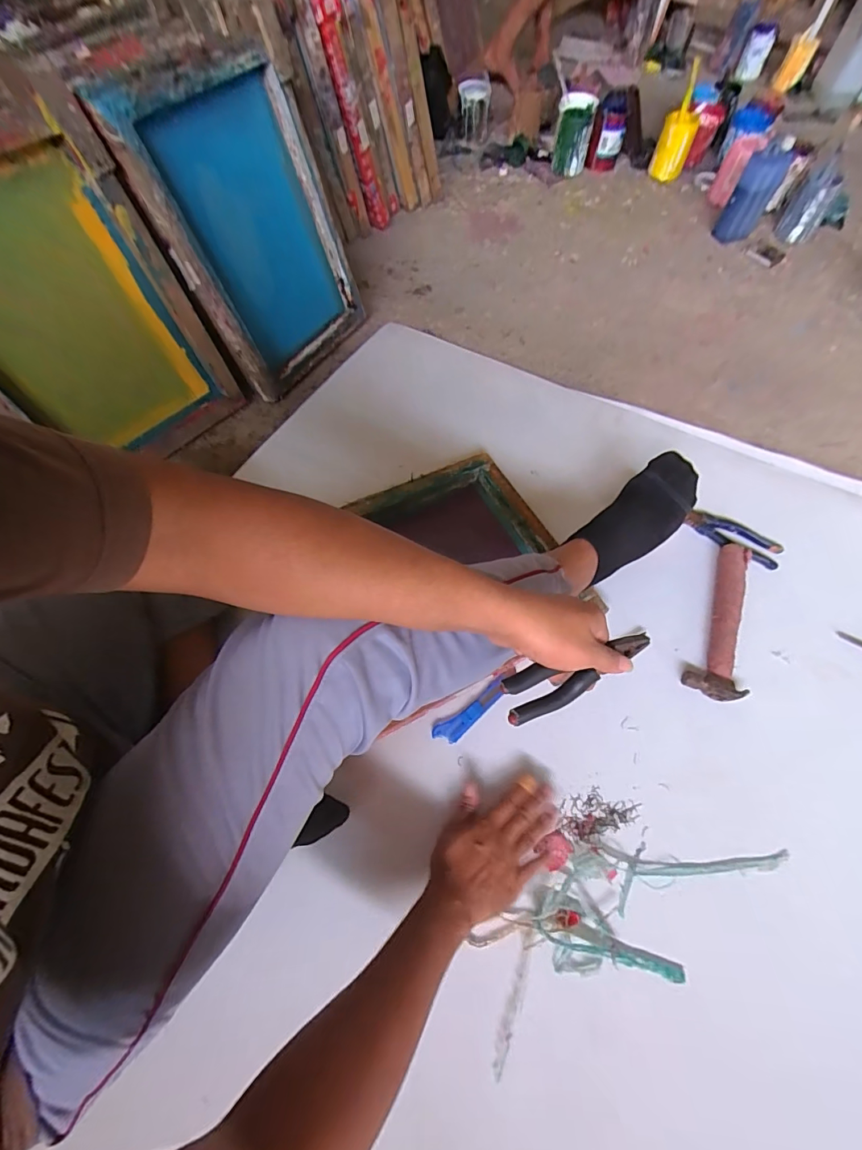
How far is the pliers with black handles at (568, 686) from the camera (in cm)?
40.8
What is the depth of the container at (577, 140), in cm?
124.7
